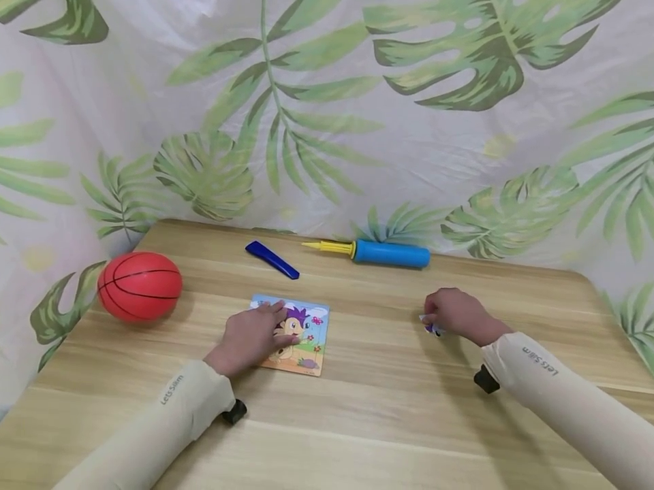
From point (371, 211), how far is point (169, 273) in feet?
1.365

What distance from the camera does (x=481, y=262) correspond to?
0.794 meters

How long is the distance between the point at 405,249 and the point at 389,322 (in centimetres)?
18.7

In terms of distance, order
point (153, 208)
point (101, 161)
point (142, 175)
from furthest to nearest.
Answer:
point (153, 208)
point (142, 175)
point (101, 161)

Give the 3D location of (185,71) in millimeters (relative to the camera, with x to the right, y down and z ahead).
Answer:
(-197, -269, 449)

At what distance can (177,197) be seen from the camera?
72.6 centimetres

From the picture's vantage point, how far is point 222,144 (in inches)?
22.11

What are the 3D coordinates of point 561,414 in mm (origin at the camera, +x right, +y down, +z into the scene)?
(272, 220, 406)

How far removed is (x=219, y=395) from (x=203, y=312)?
8.19 inches

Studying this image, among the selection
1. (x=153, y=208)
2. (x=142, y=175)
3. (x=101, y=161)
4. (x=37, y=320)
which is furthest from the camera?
(x=153, y=208)

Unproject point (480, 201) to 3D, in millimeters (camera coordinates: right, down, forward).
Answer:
(298, -95, 669)

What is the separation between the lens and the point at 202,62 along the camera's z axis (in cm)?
44.7

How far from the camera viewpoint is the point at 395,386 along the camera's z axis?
1.744ft

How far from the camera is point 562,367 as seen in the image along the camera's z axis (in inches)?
16.71

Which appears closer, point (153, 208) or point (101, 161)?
point (101, 161)

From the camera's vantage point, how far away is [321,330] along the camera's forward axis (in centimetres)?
59.3

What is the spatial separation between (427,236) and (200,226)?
522mm

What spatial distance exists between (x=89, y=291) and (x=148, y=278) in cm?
15.7

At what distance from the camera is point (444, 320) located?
56.0 centimetres

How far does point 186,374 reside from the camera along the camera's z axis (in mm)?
411

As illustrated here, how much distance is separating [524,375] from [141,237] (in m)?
0.759

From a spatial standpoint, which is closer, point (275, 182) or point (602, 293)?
point (275, 182)
